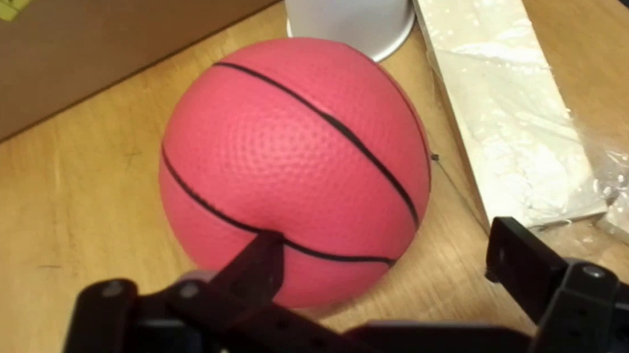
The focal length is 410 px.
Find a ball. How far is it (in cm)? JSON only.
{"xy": [296, 154], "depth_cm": 14.0}
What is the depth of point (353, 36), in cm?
25.2
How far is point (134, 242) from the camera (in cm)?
26.7
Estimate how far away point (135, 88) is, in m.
0.320
